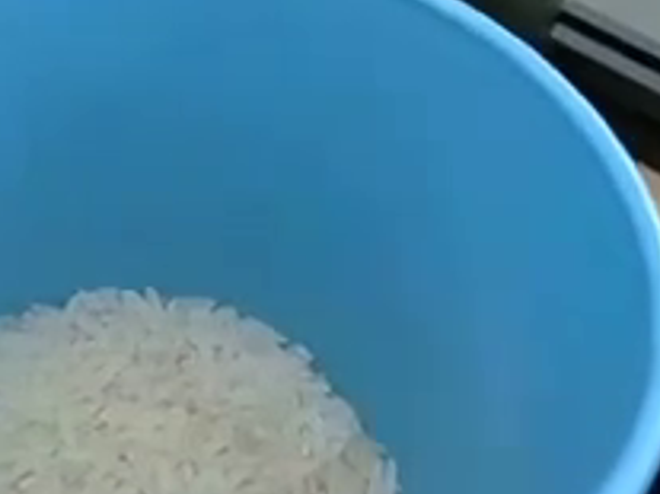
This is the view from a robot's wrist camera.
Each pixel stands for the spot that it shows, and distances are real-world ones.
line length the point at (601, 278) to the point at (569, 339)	0.7 centimeters
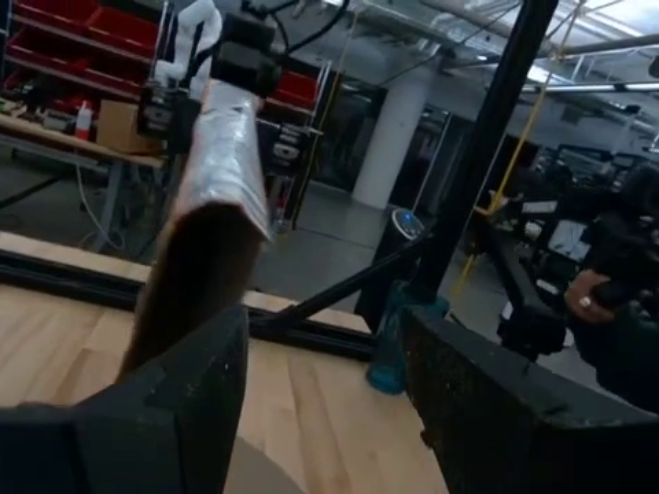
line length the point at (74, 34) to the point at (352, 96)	292.8 centimeters
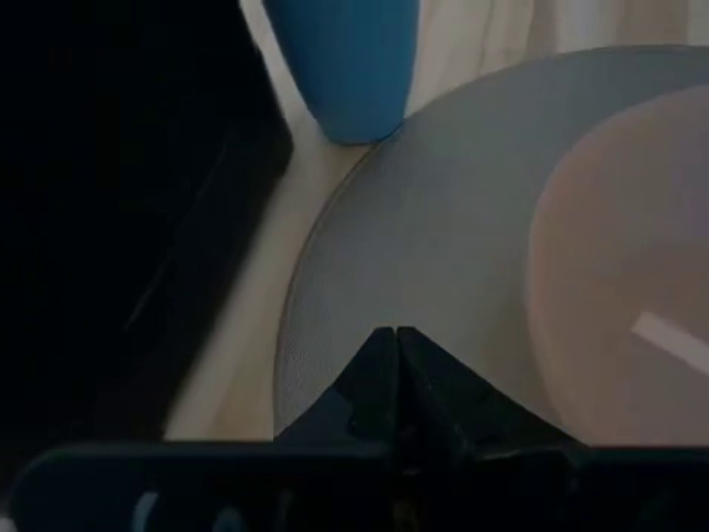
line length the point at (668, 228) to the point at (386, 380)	18.9 centimeters
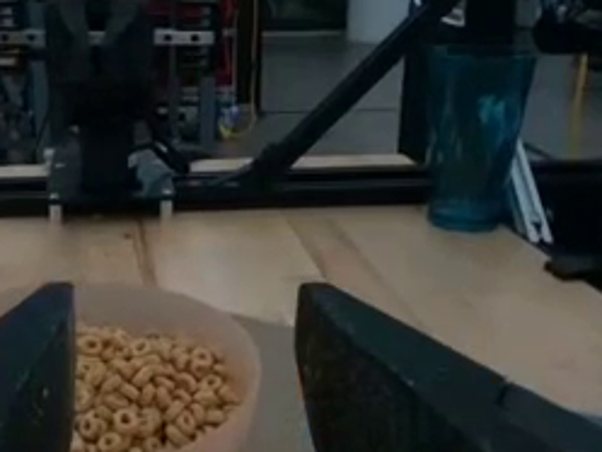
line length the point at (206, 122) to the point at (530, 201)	287.8 centimeters
